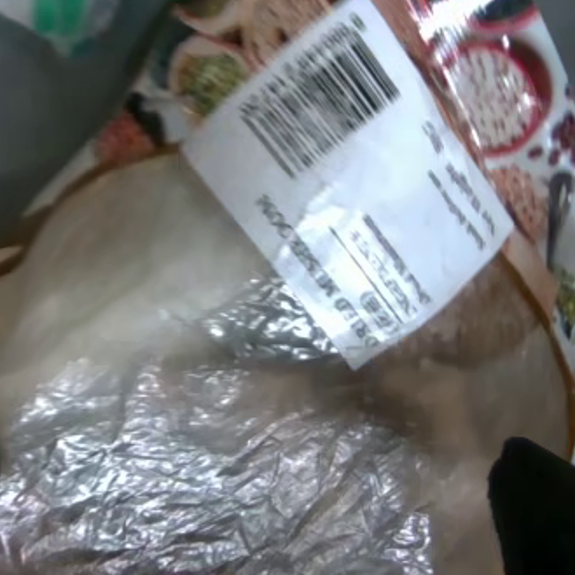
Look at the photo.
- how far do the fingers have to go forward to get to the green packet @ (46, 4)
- That'd be 6.3 cm.
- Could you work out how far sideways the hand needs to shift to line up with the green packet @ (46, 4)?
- Looks like 4.0 cm to the left.
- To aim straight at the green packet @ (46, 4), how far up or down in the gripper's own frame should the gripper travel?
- That's 6.9 cm up, gripper frame.
